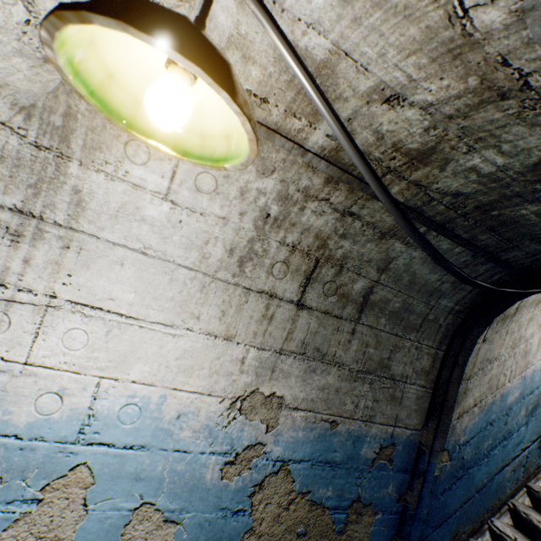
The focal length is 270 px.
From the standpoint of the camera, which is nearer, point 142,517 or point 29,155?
point 29,155

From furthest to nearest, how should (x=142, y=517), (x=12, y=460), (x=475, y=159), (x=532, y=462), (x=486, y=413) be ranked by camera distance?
(x=532, y=462) > (x=486, y=413) > (x=142, y=517) > (x=12, y=460) > (x=475, y=159)

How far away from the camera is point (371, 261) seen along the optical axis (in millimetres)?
1806

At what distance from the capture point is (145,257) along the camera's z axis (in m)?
1.44

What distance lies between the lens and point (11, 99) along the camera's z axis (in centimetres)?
105

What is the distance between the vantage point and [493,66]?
0.73 metres

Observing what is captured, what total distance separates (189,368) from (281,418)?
2.31 ft

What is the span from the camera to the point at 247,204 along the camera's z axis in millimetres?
1486

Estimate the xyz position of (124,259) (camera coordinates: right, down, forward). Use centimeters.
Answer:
(-76, -6, 141)

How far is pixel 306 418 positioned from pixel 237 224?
1.37 m

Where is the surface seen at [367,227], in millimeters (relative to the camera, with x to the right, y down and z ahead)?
(589, -260, 1646)

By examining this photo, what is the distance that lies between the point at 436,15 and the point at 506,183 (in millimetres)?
912

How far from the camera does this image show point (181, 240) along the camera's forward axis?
4.85 feet

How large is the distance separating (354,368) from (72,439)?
5.64 feet

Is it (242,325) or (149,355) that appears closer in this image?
(149,355)

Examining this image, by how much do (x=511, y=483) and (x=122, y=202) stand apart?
13.7 ft

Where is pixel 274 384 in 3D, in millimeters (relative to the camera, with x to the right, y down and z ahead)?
(24, 731, 1740)

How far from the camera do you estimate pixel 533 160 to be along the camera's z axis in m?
1.04

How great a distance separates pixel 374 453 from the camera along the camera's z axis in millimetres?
2047

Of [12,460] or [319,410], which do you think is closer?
[12,460]

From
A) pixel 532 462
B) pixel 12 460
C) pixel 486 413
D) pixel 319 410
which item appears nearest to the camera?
pixel 12 460

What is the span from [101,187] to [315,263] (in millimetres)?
1236

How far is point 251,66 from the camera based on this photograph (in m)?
1.01
